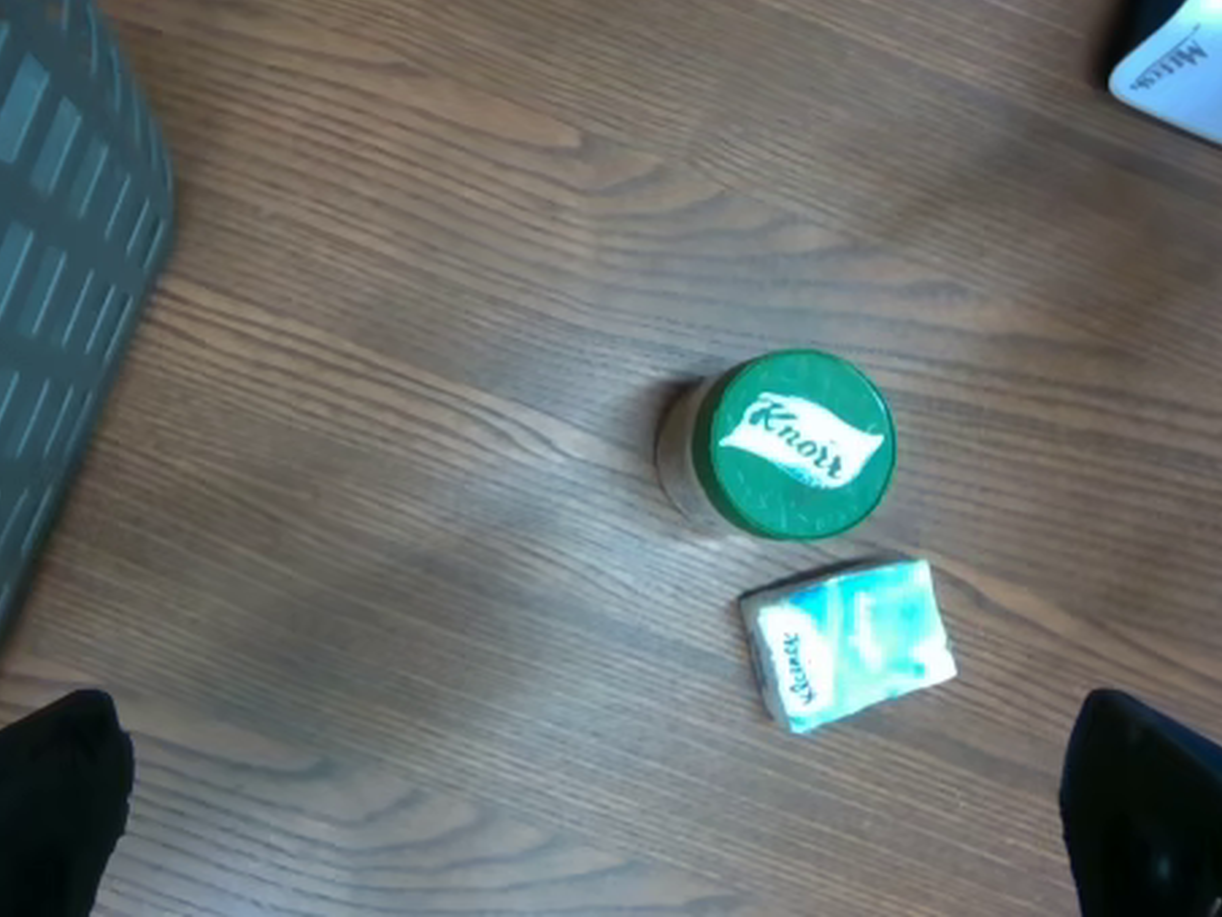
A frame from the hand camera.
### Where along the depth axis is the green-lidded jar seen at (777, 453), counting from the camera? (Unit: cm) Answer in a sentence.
The depth of the green-lidded jar seen at (777, 453) is 29 centimetres.

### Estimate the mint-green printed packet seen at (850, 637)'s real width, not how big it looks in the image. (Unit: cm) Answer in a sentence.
The breadth of the mint-green printed packet seen at (850, 637) is about 5 centimetres.

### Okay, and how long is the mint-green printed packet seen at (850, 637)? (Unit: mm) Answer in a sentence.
Physically, the mint-green printed packet seen at (850, 637) is about 76 millimetres in length.

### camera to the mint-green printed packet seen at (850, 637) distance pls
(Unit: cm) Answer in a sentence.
The mint-green printed packet seen at (850, 637) lies at roughly 35 centimetres from the camera.

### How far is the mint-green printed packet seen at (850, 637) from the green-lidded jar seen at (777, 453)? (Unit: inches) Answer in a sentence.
Measured in 3D, the distance from the mint-green printed packet seen at (850, 637) to the green-lidded jar seen at (777, 453) is 4 inches.

